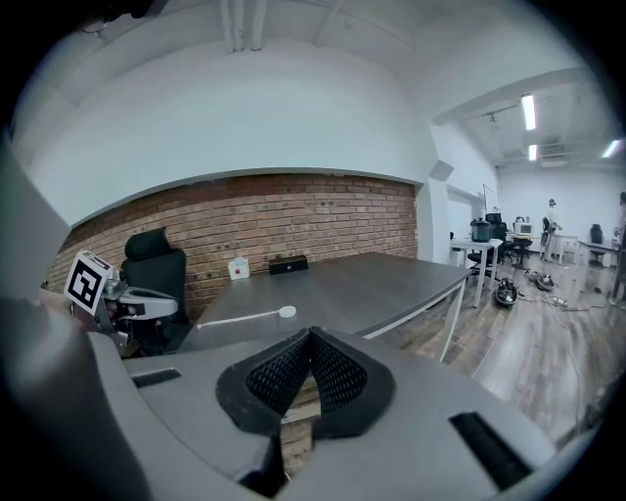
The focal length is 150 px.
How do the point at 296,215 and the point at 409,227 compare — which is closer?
the point at 296,215

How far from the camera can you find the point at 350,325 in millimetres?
368

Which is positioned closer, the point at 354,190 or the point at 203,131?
the point at 203,131

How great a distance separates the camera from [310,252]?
112.1 cm

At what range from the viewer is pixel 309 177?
1.056 m

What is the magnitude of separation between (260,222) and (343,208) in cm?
65.6

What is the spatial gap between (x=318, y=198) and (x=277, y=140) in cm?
50.0

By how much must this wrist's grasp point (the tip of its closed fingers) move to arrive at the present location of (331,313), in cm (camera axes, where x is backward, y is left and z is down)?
(-33.0, -6.2, 13.4)

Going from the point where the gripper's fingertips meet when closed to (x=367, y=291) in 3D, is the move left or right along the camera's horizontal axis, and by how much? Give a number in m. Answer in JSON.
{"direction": "right", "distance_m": 0.220}

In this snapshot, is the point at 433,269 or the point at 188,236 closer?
the point at 433,269

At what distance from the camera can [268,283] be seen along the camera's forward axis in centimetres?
77.0

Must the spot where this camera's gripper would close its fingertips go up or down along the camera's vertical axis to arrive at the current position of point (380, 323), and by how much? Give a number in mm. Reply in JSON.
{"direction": "down", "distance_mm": 135}

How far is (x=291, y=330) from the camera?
1.216 feet

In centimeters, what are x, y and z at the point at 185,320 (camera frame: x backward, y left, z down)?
(-64.6, 72.6, 38.5)

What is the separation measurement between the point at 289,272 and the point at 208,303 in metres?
0.654

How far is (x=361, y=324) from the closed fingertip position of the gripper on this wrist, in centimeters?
32.1

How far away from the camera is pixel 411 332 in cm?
114.5

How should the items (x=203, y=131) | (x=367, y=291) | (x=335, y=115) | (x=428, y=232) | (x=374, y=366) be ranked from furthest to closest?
(x=428, y=232), (x=335, y=115), (x=203, y=131), (x=367, y=291), (x=374, y=366)

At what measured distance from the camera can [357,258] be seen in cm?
111.3

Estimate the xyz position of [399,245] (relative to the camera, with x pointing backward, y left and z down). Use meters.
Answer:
(-1.406, -0.887, -0.078)

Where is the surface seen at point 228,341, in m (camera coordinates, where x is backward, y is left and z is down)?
(-0.328, 0.224, 0.233)

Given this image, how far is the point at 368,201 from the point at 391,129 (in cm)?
79.5

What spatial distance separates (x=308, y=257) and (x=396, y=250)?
3.044ft

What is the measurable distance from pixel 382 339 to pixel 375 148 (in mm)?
1664

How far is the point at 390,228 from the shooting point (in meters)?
1.346

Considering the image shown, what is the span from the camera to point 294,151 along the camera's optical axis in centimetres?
87.1

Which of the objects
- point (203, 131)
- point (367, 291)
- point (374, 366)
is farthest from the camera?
point (203, 131)
